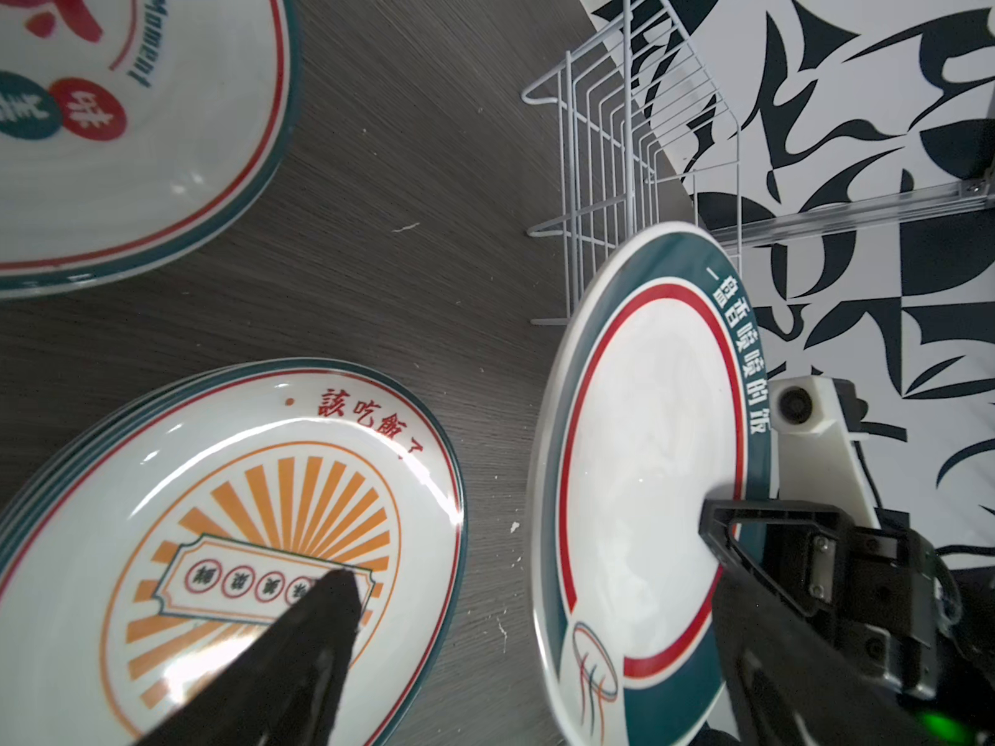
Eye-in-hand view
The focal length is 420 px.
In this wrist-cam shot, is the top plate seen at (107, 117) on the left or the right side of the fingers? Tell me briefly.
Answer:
Left for the top plate seen at (107, 117).
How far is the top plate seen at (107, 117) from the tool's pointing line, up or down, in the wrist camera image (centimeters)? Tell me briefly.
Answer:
Target offset 9.3 cm up.
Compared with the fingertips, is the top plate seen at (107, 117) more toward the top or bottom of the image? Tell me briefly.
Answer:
The top plate seen at (107, 117) is closer to the top edge than the fingertips.
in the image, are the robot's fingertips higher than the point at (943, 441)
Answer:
No.
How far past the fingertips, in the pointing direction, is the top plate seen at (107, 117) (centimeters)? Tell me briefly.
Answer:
Around 9.8 cm forward.
